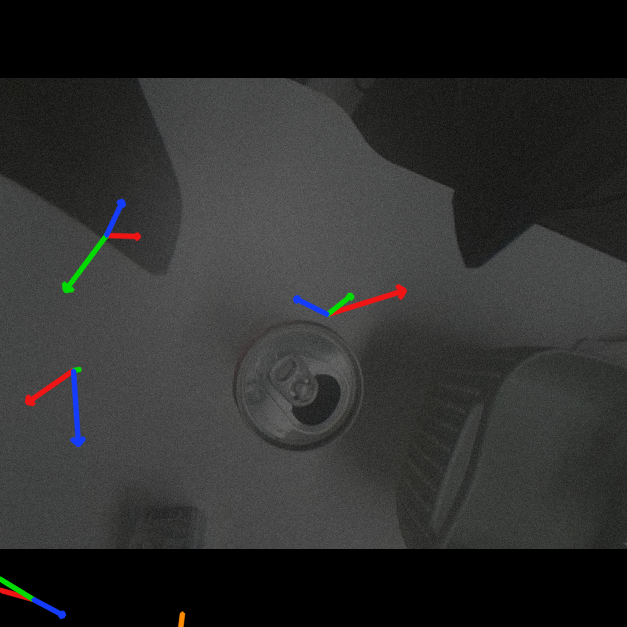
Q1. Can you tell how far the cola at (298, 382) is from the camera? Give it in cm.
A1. 18.7 cm.

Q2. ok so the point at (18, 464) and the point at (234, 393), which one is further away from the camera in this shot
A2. The point at (18, 464).

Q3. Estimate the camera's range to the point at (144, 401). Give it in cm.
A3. 31.3 cm.

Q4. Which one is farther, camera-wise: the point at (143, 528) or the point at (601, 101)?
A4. The point at (143, 528).

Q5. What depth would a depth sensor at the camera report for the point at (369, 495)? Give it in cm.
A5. 34.2 cm.

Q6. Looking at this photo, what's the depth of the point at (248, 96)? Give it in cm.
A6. 31.2 cm.

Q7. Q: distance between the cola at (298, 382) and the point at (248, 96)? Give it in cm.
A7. 21.5 cm.

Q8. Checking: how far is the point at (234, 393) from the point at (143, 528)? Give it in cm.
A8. 15.5 cm.

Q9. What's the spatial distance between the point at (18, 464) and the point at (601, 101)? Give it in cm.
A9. 34.6 cm.

